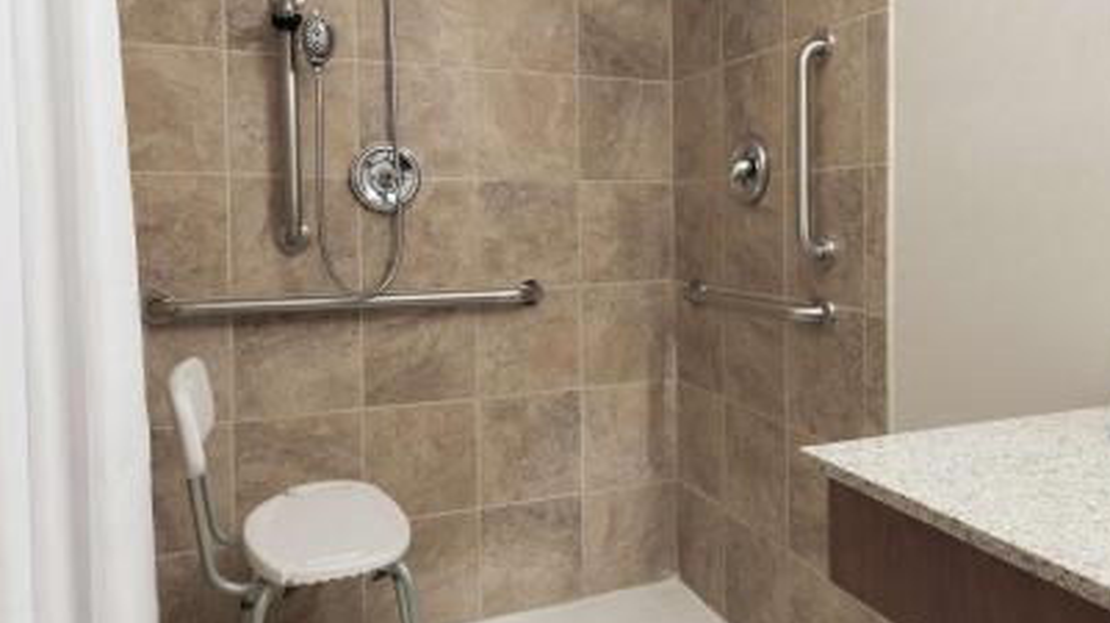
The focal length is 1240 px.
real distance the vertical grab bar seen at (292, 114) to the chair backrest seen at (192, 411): 0.77 metres
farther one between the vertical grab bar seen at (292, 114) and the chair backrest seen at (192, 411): the vertical grab bar
